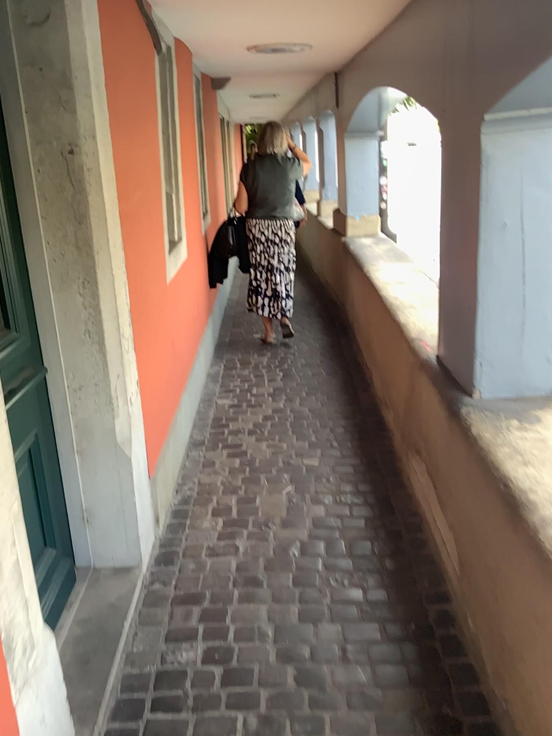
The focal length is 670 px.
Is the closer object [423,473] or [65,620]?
[65,620]

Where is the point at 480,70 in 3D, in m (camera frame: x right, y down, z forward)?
(0.57, -0.82, 1.85)

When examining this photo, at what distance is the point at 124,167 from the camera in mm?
2348

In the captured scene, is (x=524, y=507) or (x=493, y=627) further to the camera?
(x=493, y=627)

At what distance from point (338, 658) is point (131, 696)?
0.60m

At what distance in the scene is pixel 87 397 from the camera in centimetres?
217

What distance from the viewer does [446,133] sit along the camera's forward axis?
2.26 metres

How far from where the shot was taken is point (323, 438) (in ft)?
11.7

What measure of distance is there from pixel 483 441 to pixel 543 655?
25.5 inches

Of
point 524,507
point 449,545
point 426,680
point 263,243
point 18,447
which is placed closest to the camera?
point 524,507

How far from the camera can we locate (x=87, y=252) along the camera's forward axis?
6.70 ft

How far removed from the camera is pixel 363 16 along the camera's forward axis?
2.95m

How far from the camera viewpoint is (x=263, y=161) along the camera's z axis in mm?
4799

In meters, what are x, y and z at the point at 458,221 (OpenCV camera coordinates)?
(0.61, -0.49, 2.24)

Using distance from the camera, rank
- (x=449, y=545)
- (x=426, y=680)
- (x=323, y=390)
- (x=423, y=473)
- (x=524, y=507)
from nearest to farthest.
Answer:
(x=524, y=507) < (x=426, y=680) < (x=449, y=545) < (x=423, y=473) < (x=323, y=390)

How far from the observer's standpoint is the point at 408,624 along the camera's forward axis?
2.12 meters

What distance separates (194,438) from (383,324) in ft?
3.87

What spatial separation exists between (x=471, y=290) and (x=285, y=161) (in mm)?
3017

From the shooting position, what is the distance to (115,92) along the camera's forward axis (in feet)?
7.33

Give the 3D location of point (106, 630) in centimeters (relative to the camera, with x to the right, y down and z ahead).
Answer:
(-53, 82, 211)

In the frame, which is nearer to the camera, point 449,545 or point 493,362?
point 493,362

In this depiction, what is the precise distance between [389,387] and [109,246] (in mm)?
1894

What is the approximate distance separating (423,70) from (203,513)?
197 centimetres
